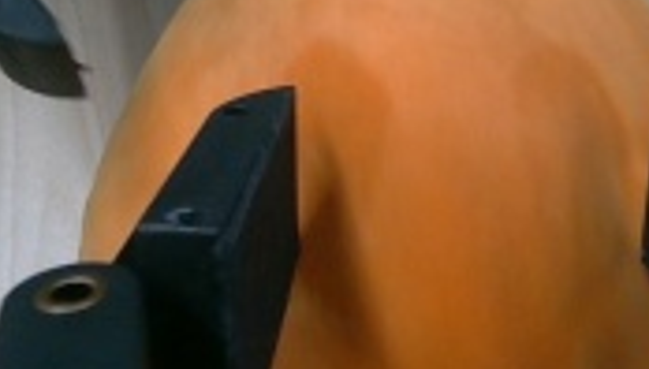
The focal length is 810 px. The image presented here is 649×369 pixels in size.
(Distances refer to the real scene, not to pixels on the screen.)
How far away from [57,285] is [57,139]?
0.188m

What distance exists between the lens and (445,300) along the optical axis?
83 millimetres

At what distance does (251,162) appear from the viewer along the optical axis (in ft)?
0.254

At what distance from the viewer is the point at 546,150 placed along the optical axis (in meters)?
0.088

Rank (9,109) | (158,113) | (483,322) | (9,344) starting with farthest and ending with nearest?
(9,109)
(158,113)
(483,322)
(9,344)

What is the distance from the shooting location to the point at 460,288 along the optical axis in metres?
0.083

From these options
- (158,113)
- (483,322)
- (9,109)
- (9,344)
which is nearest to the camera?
(9,344)

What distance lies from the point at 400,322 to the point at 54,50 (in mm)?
60

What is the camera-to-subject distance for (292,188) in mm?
90

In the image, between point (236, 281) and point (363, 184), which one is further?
point (363, 184)

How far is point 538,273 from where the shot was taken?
0.084 m

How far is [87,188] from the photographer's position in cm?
23.5

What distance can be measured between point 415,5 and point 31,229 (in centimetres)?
16.5

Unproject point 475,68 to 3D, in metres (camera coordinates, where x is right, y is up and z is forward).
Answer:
(0.017, 0.013, 0.091)

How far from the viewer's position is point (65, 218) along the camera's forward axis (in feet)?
0.757

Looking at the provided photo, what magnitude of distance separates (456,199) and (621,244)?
0.021 meters

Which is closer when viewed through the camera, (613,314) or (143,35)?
(613,314)

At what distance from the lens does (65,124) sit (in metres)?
0.248

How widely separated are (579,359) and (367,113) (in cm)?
3.5

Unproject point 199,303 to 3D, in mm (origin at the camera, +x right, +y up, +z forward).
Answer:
(-10, -9, 68)

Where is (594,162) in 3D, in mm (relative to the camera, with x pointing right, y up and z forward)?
(31, 3, 91)

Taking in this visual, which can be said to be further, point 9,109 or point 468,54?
point 9,109
